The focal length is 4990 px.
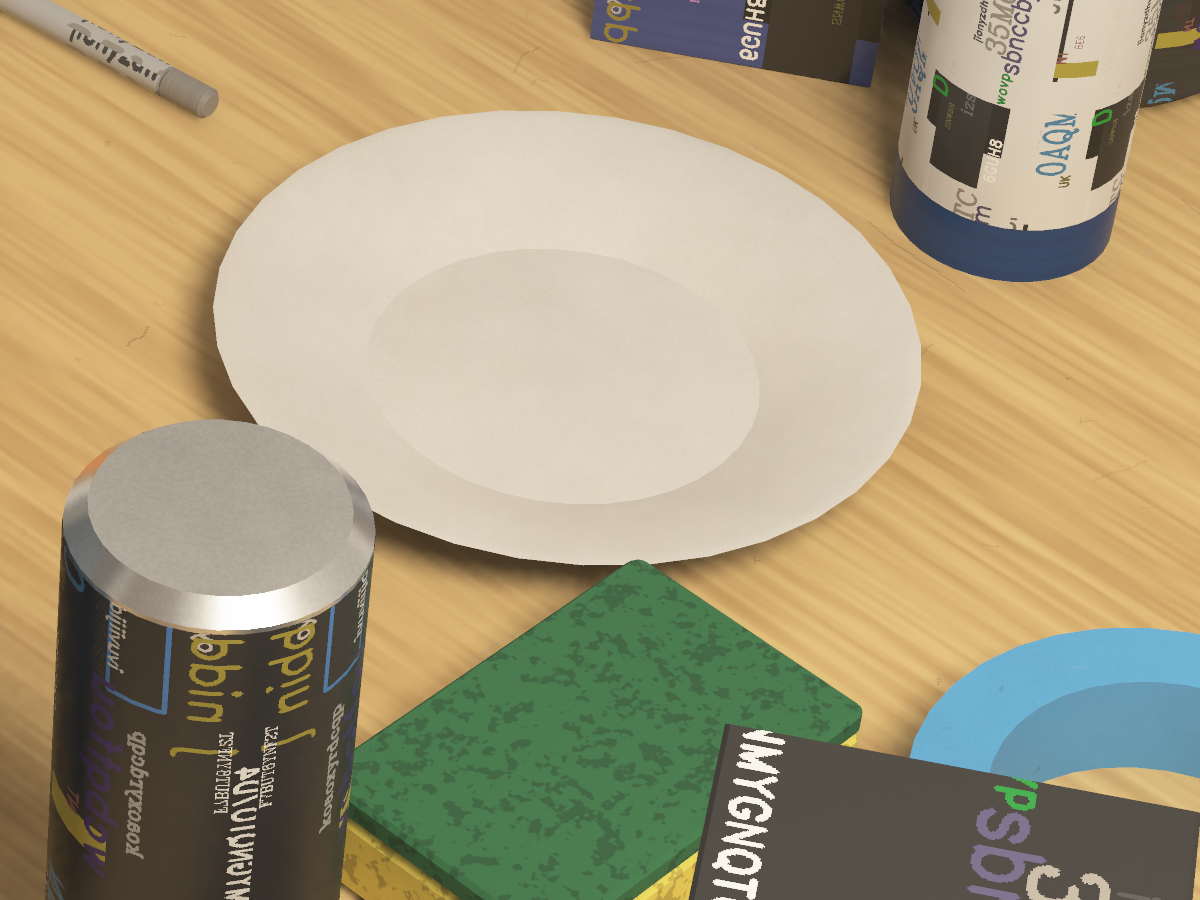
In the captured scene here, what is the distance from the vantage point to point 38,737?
0.989 metres

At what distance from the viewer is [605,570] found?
1.043 m

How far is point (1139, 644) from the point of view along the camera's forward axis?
1.007 m

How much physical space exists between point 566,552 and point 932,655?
8.0 centimetres

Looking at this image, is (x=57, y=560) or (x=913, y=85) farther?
(x=913, y=85)

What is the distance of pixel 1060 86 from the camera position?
109.6 cm

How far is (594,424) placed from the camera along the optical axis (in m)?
1.072

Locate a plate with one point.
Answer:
(570, 336)

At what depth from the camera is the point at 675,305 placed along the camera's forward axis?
43.54 inches

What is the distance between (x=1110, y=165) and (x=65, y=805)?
34.7cm

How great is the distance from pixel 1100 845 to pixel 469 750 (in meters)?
0.272

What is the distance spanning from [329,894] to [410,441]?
7.46 inches

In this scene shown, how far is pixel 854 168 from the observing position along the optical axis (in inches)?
45.58

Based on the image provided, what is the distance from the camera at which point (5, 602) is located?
3.337 feet

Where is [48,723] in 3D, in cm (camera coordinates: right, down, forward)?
(-11.0, 5.4, 99.2)

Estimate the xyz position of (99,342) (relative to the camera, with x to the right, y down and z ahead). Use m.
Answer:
(-0.108, -0.023, 1.082)

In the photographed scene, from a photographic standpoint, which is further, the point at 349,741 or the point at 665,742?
the point at 665,742

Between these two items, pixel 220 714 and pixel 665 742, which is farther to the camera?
pixel 665 742
